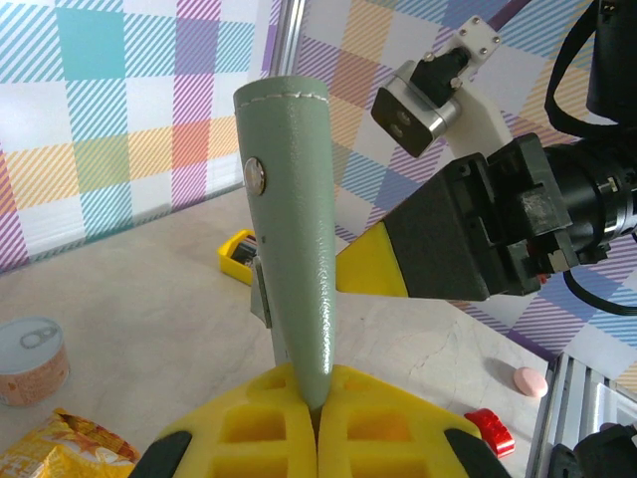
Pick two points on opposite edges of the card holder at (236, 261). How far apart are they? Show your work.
Actual size ≈ 8.3 cm
Edges: (232, 276), (240, 231)
Size in pixels = √((240 − 232)² + (276 − 231)²) = 46 px
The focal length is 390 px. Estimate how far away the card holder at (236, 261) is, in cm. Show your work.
Distance = focal length × actual size ÷ size in pixels = 390 × 8.3 ÷ 46 = 70.4 cm
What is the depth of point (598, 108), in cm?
18.9
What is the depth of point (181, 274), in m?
0.637
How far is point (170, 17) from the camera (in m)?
0.599
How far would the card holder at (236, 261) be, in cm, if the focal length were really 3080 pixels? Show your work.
Distance = focal length × actual size ÷ size in pixels = 3080 × 8.3 ÷ 46 = 555.7 cm
